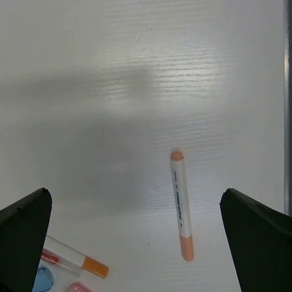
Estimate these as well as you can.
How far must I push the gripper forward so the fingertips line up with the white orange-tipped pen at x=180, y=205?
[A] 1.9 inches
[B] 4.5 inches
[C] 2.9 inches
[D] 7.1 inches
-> C
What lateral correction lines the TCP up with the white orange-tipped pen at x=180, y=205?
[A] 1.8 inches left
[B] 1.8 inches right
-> B
